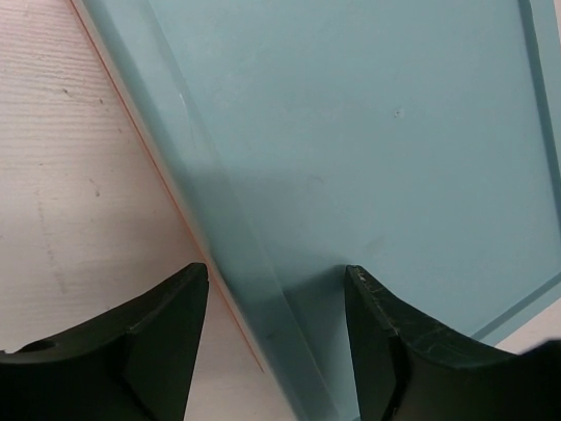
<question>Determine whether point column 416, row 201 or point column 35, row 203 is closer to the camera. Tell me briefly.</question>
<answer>Point column 416, row 201, I think.</answer>
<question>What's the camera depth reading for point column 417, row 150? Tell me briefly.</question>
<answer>152 mm.</answer>
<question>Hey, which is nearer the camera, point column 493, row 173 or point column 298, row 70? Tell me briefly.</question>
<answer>That would be point column 298, row 70.</answer>
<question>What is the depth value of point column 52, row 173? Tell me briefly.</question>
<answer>About 239 mm from the camera.</answer>
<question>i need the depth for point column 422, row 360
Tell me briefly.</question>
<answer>62 mm, roughly.</answer>
